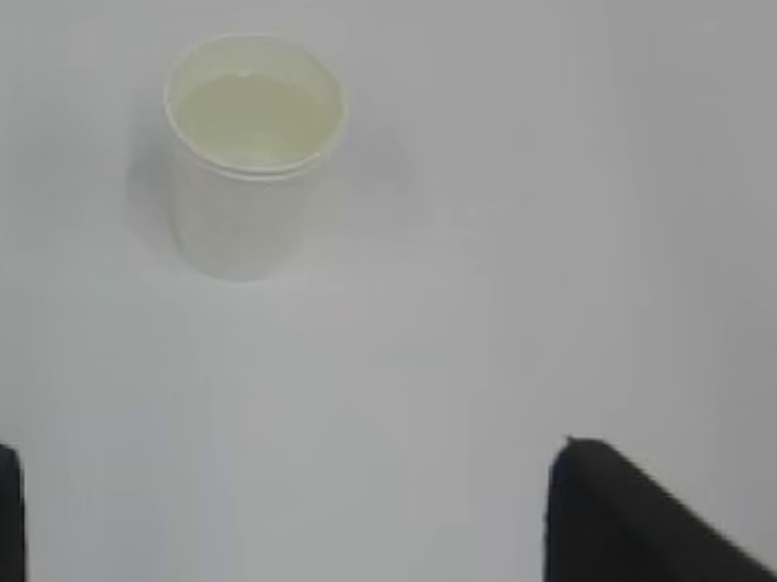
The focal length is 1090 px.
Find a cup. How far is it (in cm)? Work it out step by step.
Pixel: (254, 105)
Edge pixels: (255, 36), (255, 278)
Size in the image = 278 − 36 = 242 px
Real size ≈ 10.0 cm
Distance = focal length × real size ÷ size in the image = 1090 × 10.0 ÷ 242 = 45.0 cm
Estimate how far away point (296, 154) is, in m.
0.441
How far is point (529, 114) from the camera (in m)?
0.539
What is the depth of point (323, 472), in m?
0.414
